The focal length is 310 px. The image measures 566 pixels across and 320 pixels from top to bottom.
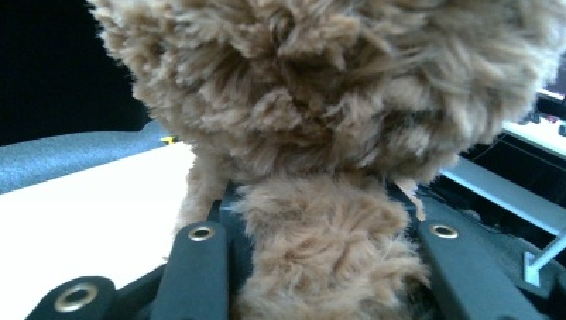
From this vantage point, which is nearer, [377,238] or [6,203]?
[377,238]

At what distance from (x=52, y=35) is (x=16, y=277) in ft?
3.073

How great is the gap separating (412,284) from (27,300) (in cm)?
43.7

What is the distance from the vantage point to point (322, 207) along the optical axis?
0.235ft

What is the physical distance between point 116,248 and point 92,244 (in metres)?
0.032

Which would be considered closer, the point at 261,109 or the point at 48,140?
the point at 261,109

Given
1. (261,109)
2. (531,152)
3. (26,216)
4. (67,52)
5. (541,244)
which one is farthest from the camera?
(541,244)

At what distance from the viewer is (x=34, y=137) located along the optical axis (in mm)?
1123

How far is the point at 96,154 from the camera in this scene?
1189mm

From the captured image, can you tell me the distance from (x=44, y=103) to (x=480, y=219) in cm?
255.6

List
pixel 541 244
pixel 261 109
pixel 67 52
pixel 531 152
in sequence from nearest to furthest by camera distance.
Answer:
pixel 261 109, pixel 67 52, pixel 531 152, pixel 541 244

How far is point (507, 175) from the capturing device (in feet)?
6.161

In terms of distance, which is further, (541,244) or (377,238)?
(541,244)

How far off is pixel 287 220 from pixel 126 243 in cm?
43.6

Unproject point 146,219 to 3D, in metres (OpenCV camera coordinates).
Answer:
(-0.214, 0.093, 0.477)

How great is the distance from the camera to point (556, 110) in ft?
5.175

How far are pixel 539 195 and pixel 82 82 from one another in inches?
95.31

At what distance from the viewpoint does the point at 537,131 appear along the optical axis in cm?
141.0

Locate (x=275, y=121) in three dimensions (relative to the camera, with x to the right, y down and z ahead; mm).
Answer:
(-2, -8, 67)

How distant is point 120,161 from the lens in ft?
1.865

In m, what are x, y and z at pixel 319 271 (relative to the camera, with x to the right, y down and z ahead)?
(0.008, 0.024, 0.065)

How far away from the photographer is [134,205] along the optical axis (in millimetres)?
493

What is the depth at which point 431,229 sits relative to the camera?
0.228 ft
